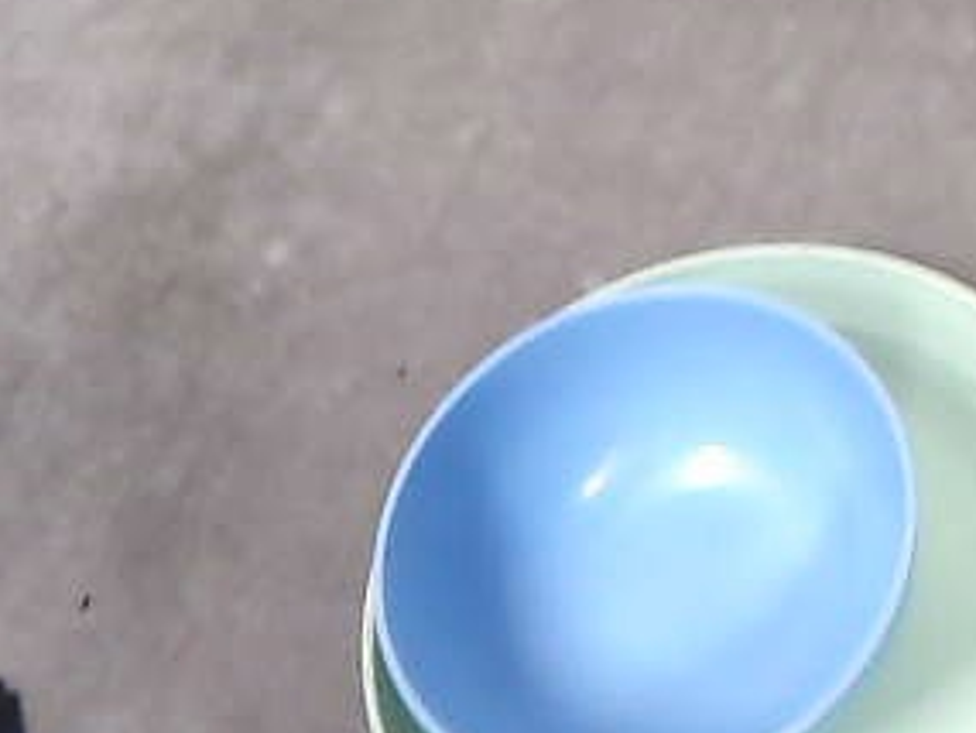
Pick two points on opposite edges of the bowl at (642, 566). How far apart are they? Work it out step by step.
Real size ≈ 13.0 cm
Edge pixels: (378, 546), (912, 546)
Size in the image = 912 − 378 = 534 px
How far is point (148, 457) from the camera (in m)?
0.50
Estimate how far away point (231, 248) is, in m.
0.54
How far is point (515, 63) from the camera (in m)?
0.54
